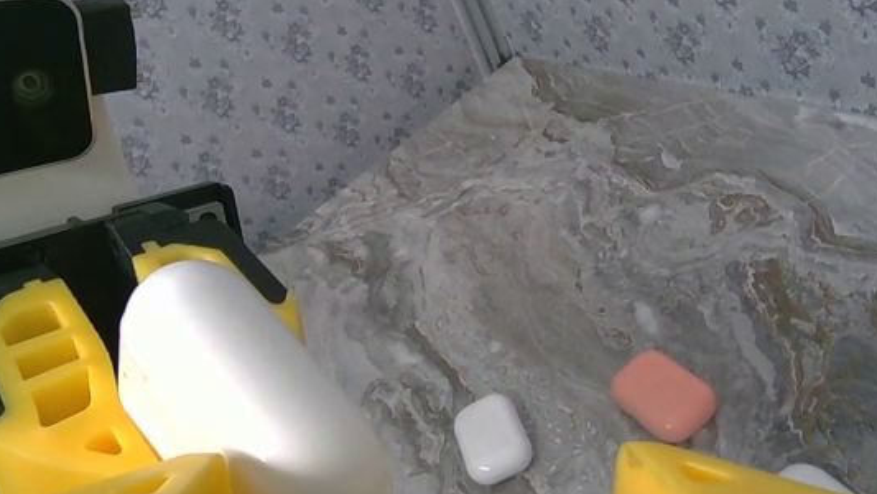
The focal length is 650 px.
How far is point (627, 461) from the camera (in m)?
0.089
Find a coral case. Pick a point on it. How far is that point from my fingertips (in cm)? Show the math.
Where the fingertips would meet: pixel (423, 477), depth ≈ 9.4 cm
Coral case: pixel (663, 396), depth ≈ 38.4 cm
Forward = object depth - fingertip depth = 38.4 - 9.4 = 29.0 cm
Right of the fingertips ≈ 14.8 cm
Down from the fingertips ≈ 6.2 cm
Straight-line distance = √(forward² + right² + down²) = √(29.0² + 14.8² + 6.2²) = 33.1 cm
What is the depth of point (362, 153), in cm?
85.6
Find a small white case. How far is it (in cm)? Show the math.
Location: (492, 437)
Opposite edges: (474, 402), (509, 478)
Apparent size = √((509 - 474)² + (478 - 402)²) = 84 px
Physical size ≈ 5.6 cm
Depth = focal length · physical size / apparent size = 650 · 5.6 / 84 = 43.3 cm
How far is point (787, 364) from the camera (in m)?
0.385
